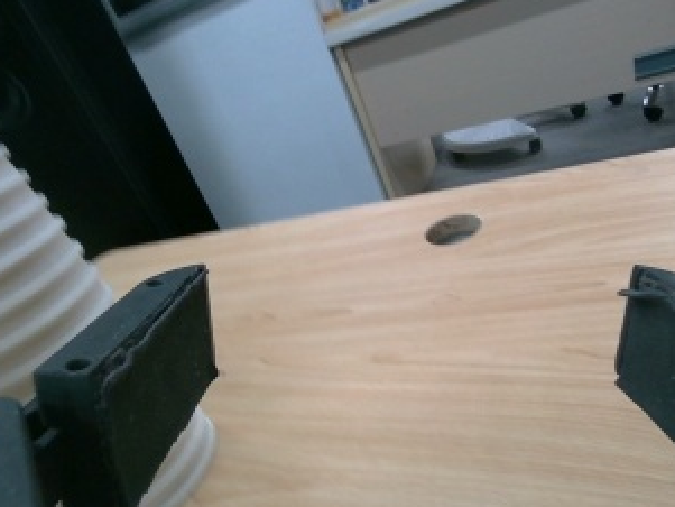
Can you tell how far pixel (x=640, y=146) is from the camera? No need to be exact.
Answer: Approx. 161 centimeters.
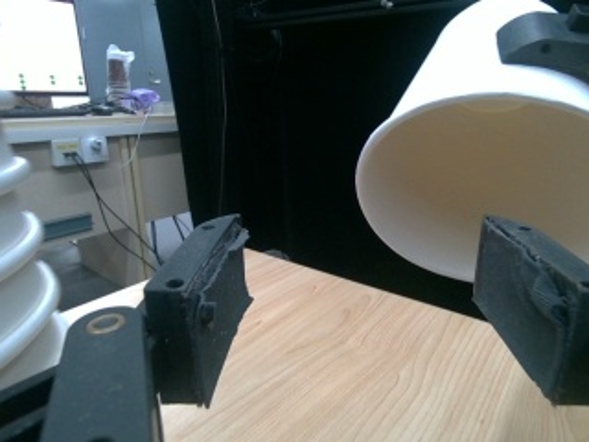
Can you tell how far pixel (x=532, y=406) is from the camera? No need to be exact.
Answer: Approx. 29 centimeters.
